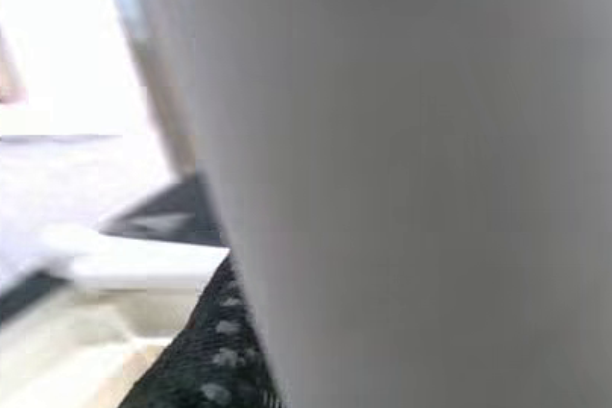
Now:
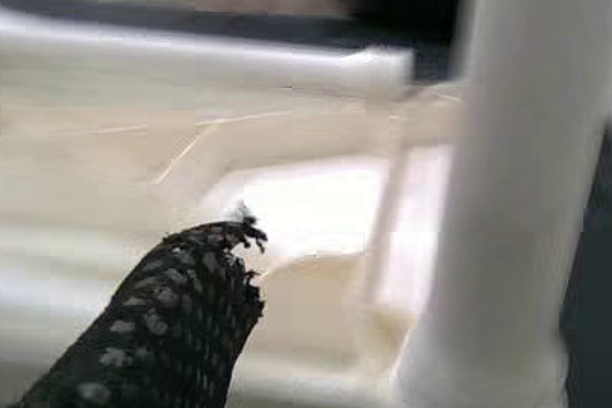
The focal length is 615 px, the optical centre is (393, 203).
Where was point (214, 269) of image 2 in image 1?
on the gripper
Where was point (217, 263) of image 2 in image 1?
on the gripper
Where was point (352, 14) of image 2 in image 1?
hidden
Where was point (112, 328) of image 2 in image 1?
on the gripper
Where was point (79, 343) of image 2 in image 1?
on the gripper
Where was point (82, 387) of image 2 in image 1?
on the gripper
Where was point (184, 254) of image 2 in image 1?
on the gripper
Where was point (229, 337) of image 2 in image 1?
on the gripper
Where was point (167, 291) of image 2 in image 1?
on the gripper
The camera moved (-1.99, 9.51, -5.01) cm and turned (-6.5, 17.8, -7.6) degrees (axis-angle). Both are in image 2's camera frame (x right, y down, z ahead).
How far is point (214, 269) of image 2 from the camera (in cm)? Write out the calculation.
In image 1: it moves with the camera, so can't triangulate
Estimated depth ≈ 8.4 cm
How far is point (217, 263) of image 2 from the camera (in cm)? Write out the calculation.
In image 1: it moves with the camera, so can't triangulate
Estimated depth ≈ 8.5 cm
